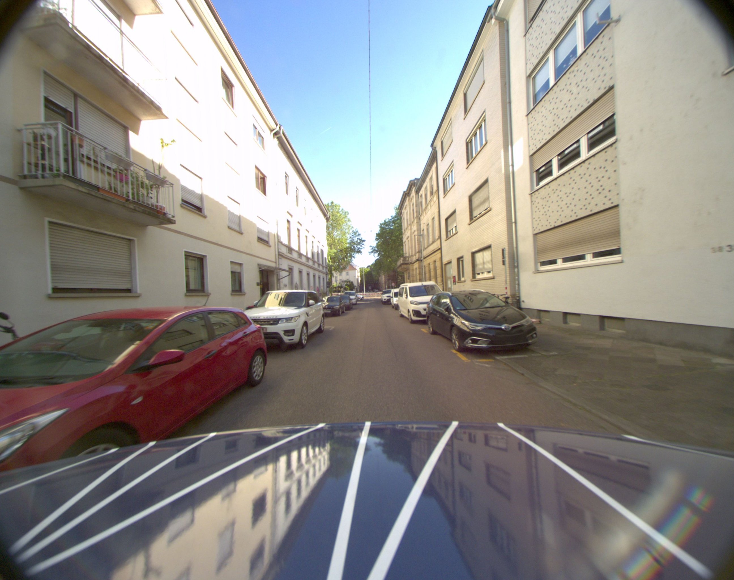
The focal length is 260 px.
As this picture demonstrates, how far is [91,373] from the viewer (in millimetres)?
2403

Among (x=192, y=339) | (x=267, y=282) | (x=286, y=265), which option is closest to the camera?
(x=192, y=339)

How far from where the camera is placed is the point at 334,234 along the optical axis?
4696cm

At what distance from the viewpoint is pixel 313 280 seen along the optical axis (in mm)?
26994

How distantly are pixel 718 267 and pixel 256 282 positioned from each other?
15.2 metres

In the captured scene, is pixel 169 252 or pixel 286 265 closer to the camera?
pixel 169 252

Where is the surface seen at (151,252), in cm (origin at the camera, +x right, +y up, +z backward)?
(-612, 113, -728)

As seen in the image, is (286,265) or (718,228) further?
(286,265)

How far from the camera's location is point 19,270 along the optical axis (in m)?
4.54

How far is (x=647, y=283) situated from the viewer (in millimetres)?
5438

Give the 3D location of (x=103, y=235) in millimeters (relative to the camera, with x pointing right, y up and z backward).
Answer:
(-6144, 1338, -5981)

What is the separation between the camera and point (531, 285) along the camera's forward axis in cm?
942

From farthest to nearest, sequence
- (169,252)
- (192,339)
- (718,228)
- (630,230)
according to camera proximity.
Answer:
(169,252), (630,230), (718,228), (192,339)

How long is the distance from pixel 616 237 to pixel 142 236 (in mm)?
12135

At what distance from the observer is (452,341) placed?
6.49 meters

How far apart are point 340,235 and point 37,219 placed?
43.6 meters

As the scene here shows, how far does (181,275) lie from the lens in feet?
27.6

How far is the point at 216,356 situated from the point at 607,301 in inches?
336

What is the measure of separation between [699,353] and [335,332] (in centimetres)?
979

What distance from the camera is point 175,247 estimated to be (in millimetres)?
8176

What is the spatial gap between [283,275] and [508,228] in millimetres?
13815

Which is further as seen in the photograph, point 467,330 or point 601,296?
point 601,296

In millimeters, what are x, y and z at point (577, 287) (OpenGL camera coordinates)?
(5931, 141, -7301)
